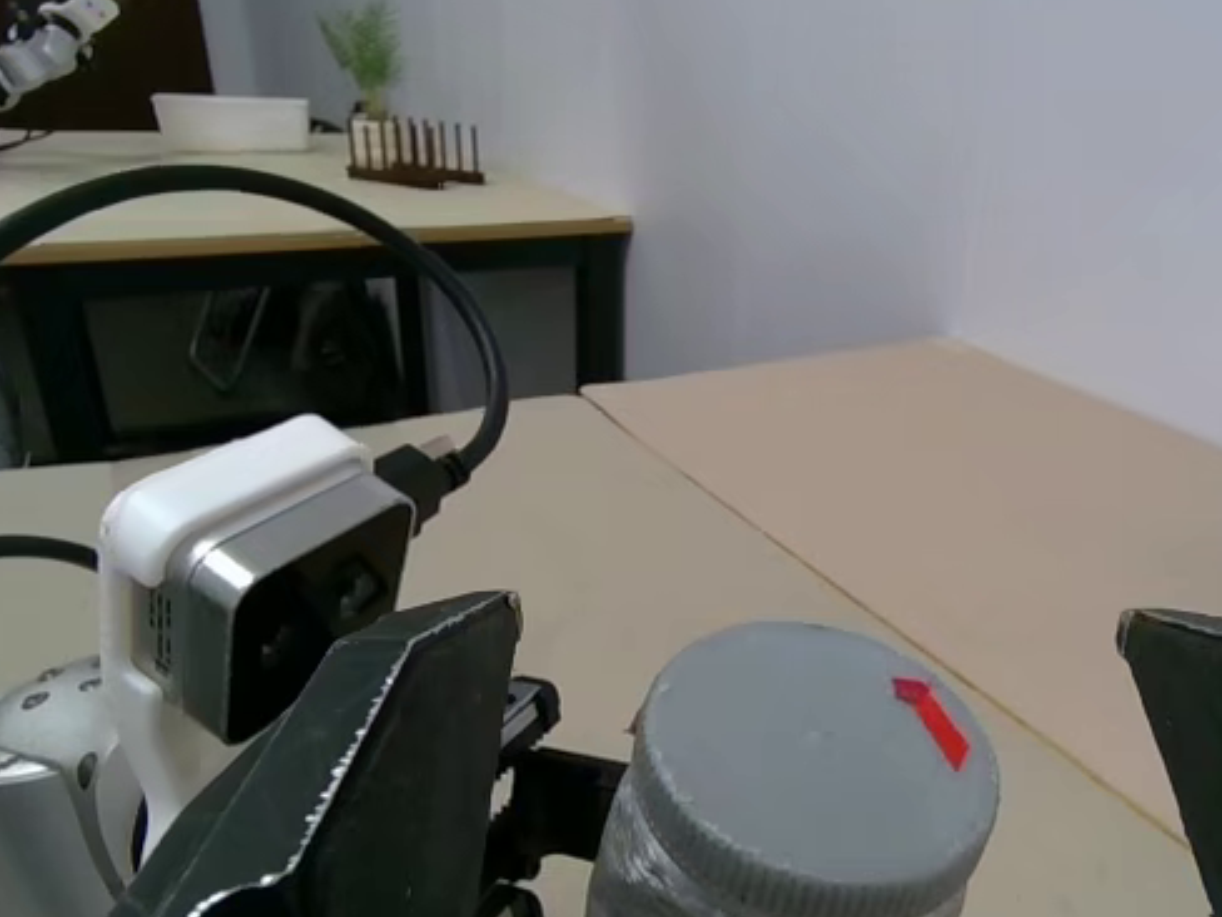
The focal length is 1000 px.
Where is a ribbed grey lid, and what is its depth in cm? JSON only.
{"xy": [802, 792], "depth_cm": 13.3}
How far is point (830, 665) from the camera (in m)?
0.156
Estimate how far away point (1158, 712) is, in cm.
9.8
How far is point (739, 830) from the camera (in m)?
0.127
